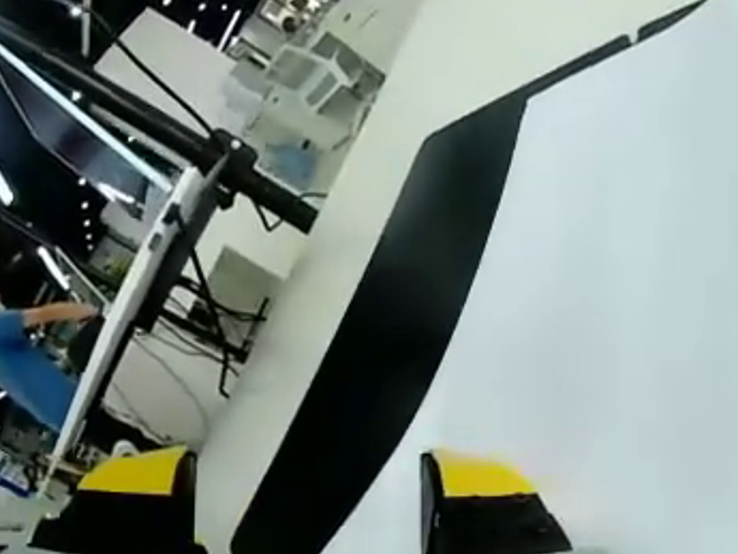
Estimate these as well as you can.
The photo places the white page located at (670, 274) at a depth of 4.6 in.
From the viewpoint of this photo, the point at (347, 37) is 97.3 in away.
Depth-wise, the point at (140, 306) exceeds the point at (642, 266) by 8.0 in.
From the lens, the point at (621, 499) is about 3.7 in away.
